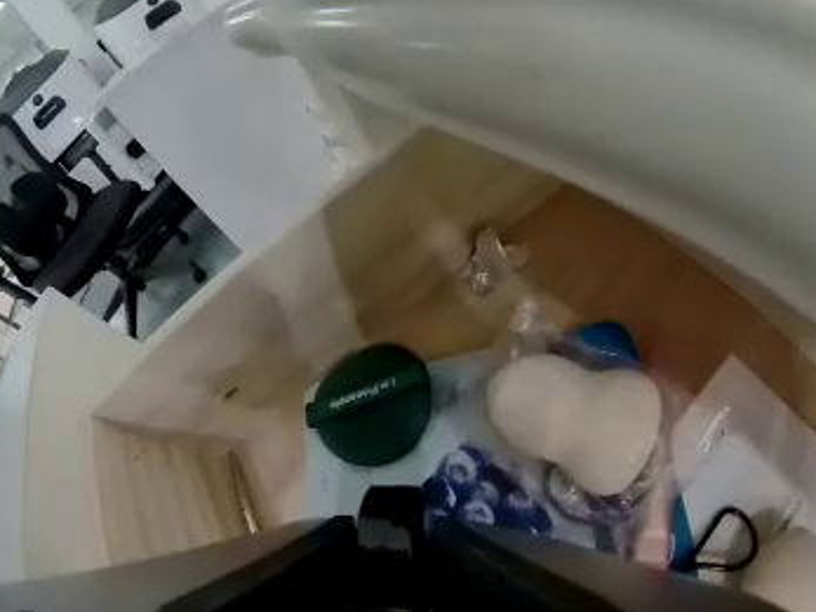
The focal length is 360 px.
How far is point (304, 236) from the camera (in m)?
0.118
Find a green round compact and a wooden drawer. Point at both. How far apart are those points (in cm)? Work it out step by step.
Green round compact: pixel (375, 403), depth ≈ 14.0 cm
Wooden drawer: pixel (191, 377), depth ≈ 13.5 cm
Gap in the image plane ≈ 7.6 cm
Depth gap = 14.0 − 13.5 = 0.5 cm
Straight-line distance = √(gap in the image plane² + depth gap²) = √(7.6² + 0.5²) = 7.6 cm
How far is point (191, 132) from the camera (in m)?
0.465
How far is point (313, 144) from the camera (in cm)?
59.1
